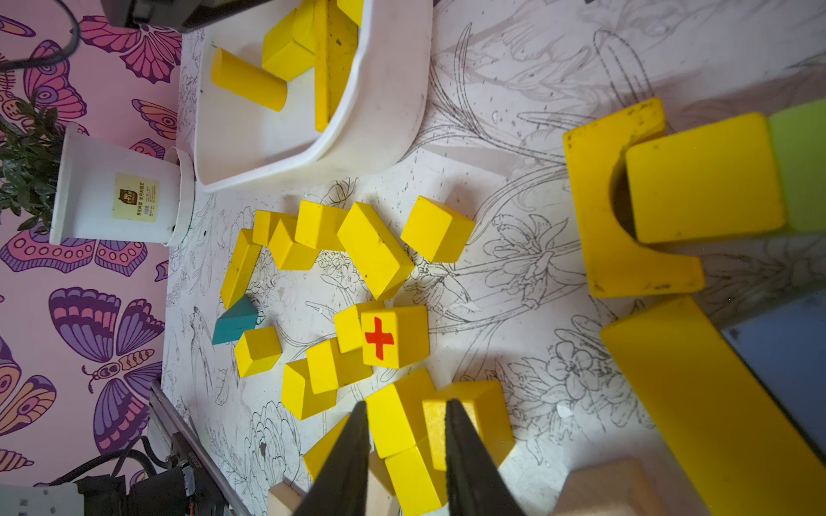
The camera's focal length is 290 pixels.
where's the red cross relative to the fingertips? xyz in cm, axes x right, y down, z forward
(-1.3, -0.6, 6.6)
